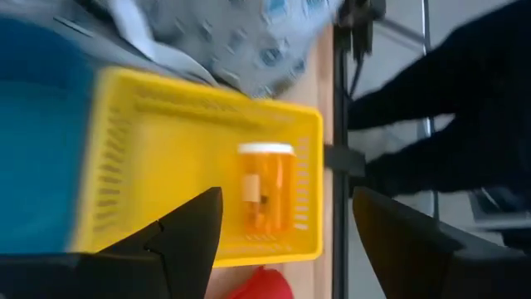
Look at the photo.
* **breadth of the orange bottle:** 0.04 m.
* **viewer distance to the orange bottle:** 0.21 m.
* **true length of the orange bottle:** 0.08 m.
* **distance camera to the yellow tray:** 0.20 m.
